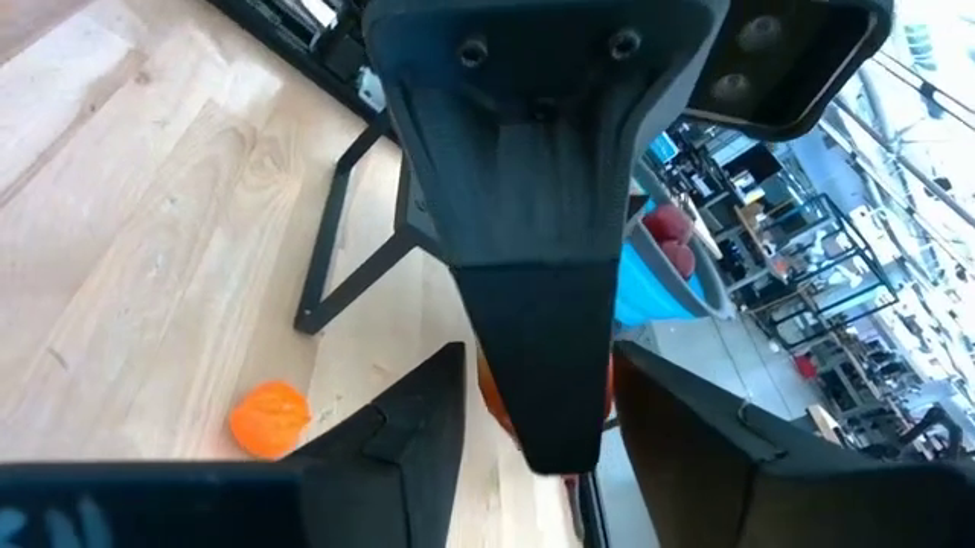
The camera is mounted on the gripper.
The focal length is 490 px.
### Is the gripper more to the left than the orange fruit at 268,416 is?
No

### What is the forward (approach-axis) distance from the jaw tips to the orange fruit at 268,416, in cm? Just the number.
13.5

